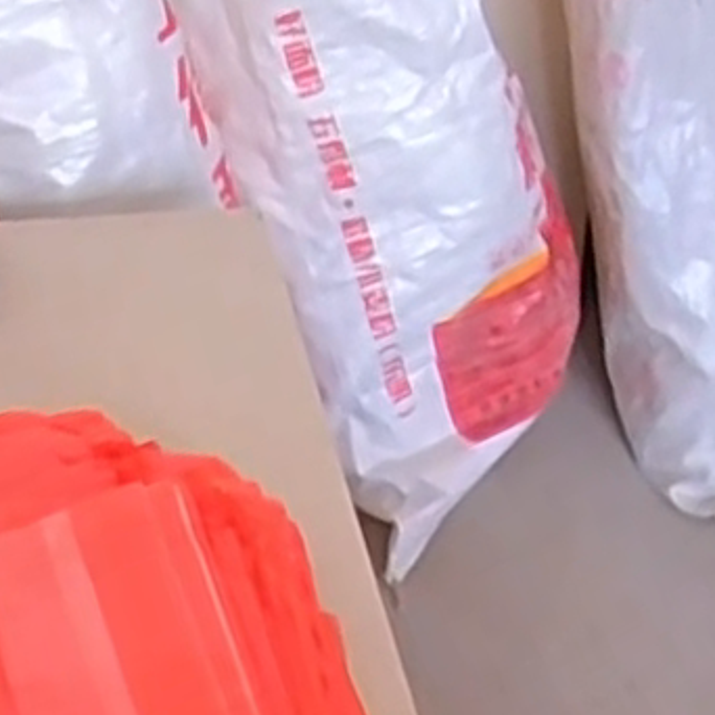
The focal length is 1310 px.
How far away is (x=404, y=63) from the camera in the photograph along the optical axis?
1000 mm

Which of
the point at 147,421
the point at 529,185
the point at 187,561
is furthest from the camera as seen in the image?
the point at 529,185

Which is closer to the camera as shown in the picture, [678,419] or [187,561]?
[187,561]

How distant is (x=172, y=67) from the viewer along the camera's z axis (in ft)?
3.010

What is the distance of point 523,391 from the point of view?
3.959 ft

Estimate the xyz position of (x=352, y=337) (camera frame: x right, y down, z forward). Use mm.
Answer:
(-5, -17, 1115)

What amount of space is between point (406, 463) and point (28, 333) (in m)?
0.484

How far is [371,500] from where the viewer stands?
117.7cm

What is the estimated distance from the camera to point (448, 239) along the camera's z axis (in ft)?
3.588

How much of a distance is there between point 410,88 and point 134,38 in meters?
0.231

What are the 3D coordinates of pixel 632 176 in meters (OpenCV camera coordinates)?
(0.241, -0.159, 1.152)

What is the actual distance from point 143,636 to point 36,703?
46mm

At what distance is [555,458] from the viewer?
1290mm

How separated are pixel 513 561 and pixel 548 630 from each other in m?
0.072

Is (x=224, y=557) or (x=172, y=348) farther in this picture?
(x=172, y=348)

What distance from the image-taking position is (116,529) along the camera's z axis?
1.734ft

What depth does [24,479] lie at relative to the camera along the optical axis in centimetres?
59.3

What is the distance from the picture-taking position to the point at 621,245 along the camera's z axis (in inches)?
47.25

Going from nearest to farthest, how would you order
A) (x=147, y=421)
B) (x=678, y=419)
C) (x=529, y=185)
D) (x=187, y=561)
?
(x=187, y=561) → (x=147, y=421) → (x=529, y=185) → (x=678, y=419)

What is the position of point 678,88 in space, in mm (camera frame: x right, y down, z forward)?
(273, -229, 1114)

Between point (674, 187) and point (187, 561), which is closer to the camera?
point (187, 561)

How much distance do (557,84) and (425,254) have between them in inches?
12.92

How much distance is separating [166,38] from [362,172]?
20.9cm
